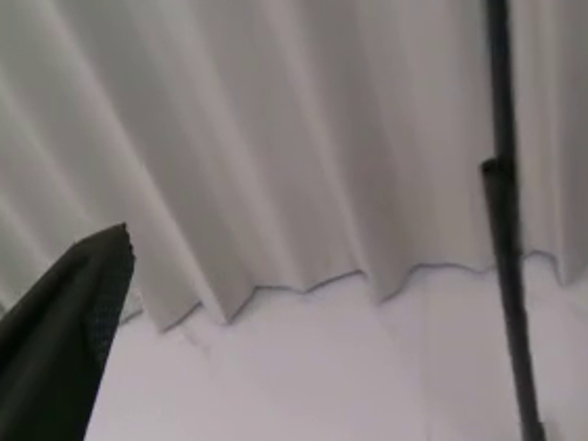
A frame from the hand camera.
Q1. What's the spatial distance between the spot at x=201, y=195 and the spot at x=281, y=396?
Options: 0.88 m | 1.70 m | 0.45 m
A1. 0.45 m

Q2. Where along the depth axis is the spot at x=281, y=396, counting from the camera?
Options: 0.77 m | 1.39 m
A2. 1.39 m

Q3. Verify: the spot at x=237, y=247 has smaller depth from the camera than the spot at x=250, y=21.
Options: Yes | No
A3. No

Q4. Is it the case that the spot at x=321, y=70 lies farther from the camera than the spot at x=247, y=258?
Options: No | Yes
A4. No

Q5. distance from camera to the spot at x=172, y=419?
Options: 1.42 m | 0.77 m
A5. 1.42 m

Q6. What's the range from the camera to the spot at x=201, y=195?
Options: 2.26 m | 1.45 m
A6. 1.45 m

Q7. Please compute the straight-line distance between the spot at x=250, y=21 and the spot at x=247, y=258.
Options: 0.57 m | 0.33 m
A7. 0.57 m

